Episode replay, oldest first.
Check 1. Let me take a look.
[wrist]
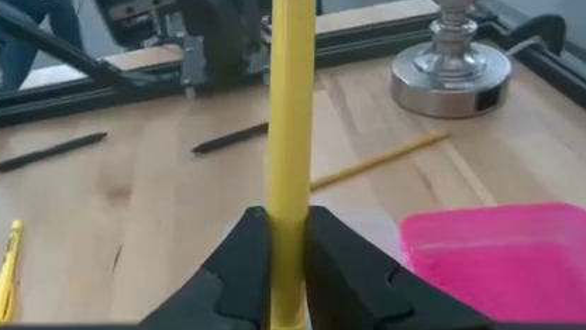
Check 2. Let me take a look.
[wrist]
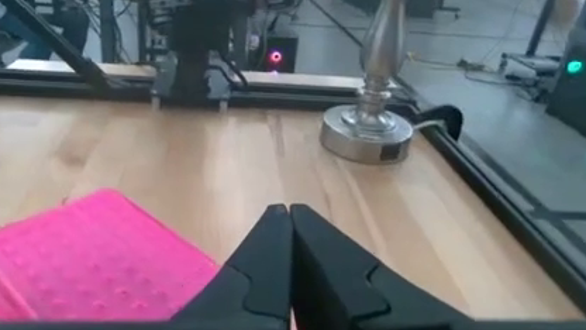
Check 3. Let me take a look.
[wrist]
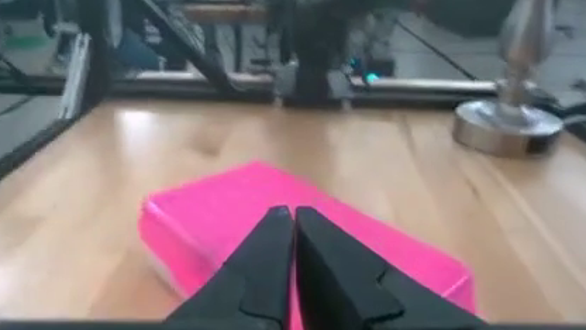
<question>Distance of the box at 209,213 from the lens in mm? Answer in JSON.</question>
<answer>{"value_mm": 321}</answer>
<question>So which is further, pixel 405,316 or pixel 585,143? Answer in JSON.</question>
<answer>{"value": "pixel 585,143"}</answer>
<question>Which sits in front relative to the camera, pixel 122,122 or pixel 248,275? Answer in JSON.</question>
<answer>{"value": "pixel 248,275"}</answer>
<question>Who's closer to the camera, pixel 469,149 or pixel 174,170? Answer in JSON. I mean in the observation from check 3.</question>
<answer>{"value": "pixel 174,170"}</answer>
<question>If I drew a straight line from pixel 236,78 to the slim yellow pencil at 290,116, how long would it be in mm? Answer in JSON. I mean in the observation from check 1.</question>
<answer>{"value_mm": 529}</answer>
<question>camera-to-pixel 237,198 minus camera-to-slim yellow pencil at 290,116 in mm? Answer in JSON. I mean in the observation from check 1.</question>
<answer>{"value_mm": 345}</answer>
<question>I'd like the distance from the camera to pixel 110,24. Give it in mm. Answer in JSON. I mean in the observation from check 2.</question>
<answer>{"value_mm": 1907}</answer>
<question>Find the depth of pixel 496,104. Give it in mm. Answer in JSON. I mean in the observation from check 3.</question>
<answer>{"value_mm": 628}</answer>
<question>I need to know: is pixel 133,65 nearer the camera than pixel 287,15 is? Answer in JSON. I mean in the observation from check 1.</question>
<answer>{"value": false}</answer>
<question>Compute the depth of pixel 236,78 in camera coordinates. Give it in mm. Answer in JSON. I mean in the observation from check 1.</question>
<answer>{"value_mm": 611}</answer>
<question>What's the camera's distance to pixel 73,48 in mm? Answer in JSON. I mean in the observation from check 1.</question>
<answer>{"value_mm": 574}</answer>
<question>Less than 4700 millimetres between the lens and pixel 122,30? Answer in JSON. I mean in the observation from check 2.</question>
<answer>{"value": true}</answer>
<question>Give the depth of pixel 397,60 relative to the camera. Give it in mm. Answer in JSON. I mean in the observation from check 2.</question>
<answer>{"value_mm": 605}</answer>
